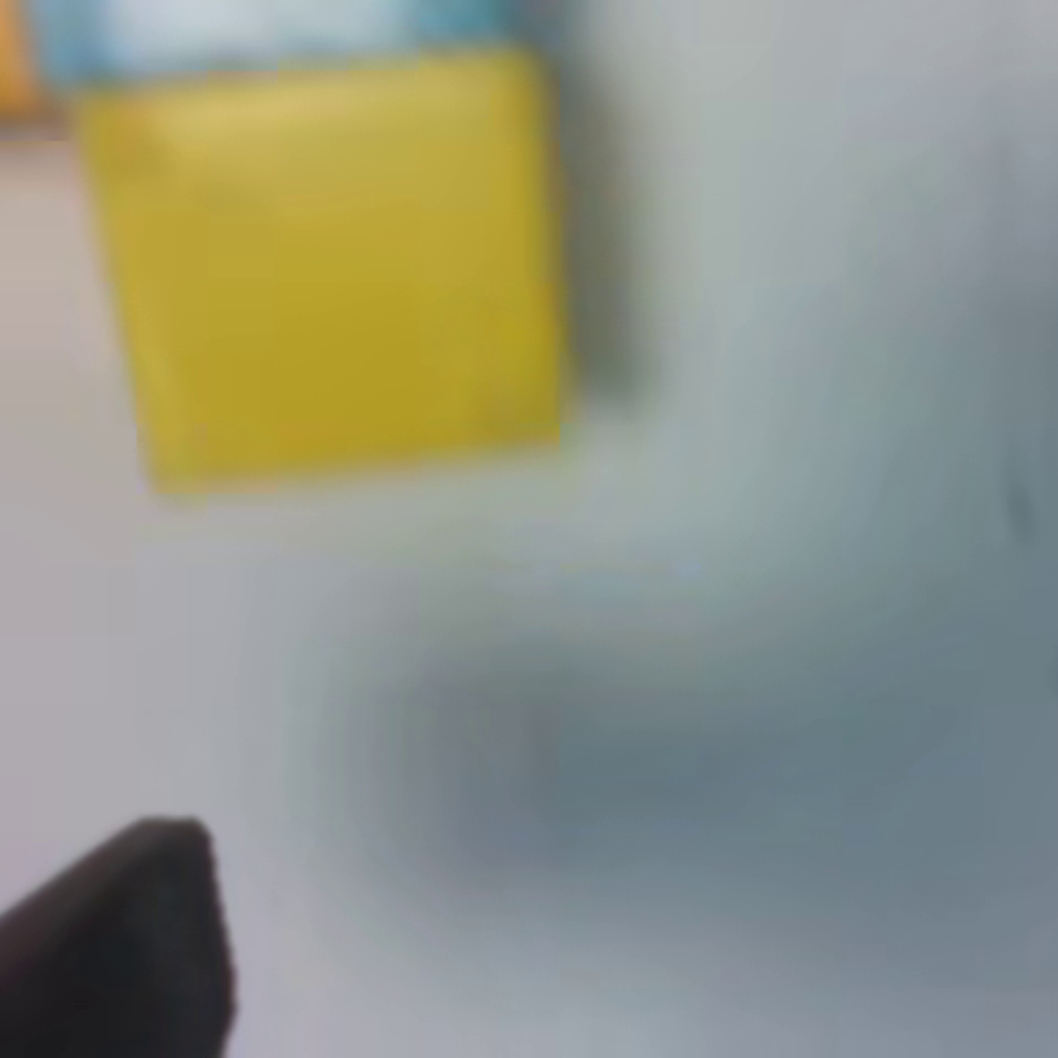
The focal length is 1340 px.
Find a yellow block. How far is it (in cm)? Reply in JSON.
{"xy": [336, 241], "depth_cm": 12.5}
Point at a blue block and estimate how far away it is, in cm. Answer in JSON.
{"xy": [91, 42], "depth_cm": 11.9}
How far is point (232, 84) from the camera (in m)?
0.120
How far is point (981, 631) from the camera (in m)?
0.197
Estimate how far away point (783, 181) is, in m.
0.173
